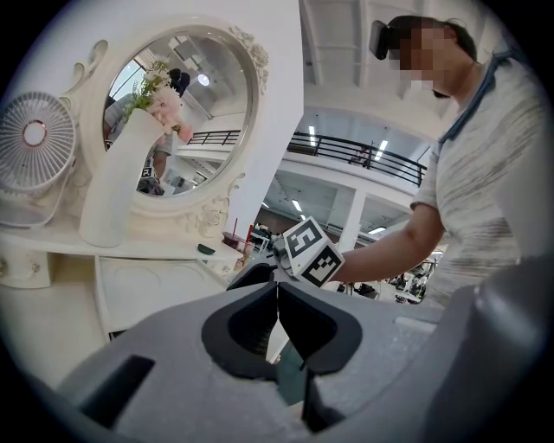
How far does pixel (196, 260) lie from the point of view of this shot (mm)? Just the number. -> 312
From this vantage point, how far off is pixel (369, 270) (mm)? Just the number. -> 199
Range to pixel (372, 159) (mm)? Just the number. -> 2816
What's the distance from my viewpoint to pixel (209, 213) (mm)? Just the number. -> 450
